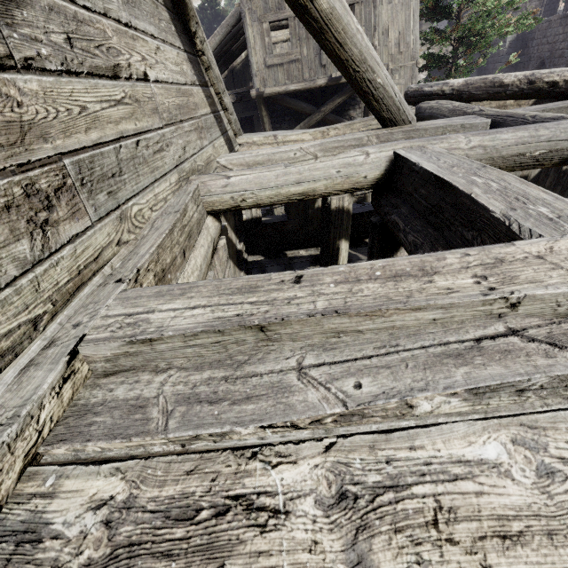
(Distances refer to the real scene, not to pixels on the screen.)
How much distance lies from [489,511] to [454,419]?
24 cm

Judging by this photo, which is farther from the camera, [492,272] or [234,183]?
[234,183]

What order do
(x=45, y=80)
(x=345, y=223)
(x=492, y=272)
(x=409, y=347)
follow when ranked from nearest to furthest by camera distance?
(x=409, y=347), (x=492, y=272), (x=45, y=80), (x=345, y=223)

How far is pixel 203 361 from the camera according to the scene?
1.16 metres

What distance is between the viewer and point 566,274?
1145 mm

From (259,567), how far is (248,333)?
661 mm

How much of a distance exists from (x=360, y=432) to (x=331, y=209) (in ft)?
14.4

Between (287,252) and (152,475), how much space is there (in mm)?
7426

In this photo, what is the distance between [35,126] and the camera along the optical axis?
4.27 ft

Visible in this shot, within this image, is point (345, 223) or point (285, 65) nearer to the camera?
point (345, 223)

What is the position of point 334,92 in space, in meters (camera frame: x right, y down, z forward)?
(2.31, -8.83, 13.11)

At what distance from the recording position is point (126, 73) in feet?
7.02

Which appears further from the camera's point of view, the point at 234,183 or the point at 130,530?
the point at 234,183

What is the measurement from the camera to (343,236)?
517 centimetres

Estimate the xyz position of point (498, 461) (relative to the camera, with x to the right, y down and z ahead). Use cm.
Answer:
(58, 48, 77)

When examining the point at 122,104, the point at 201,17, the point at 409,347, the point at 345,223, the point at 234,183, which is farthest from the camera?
the point at 201,17

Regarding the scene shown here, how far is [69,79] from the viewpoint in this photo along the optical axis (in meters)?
1.55

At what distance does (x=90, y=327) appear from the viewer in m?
1.22

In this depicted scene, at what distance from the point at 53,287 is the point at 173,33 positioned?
353 centimetres

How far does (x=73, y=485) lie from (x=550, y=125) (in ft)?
14.8

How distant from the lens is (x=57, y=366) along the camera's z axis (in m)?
1.05

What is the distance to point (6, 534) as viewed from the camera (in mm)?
786

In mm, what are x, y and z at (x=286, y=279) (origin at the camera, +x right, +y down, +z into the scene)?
(11, -23, 1354)
